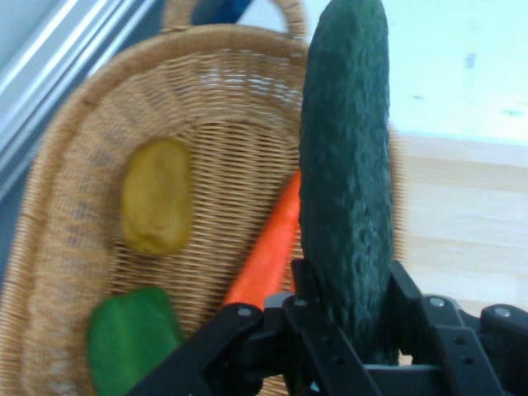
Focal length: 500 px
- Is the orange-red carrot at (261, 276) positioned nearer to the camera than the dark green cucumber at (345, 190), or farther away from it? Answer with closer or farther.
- Farther
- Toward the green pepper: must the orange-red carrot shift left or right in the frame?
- Left
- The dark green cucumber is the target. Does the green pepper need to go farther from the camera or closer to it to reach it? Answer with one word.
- Closer
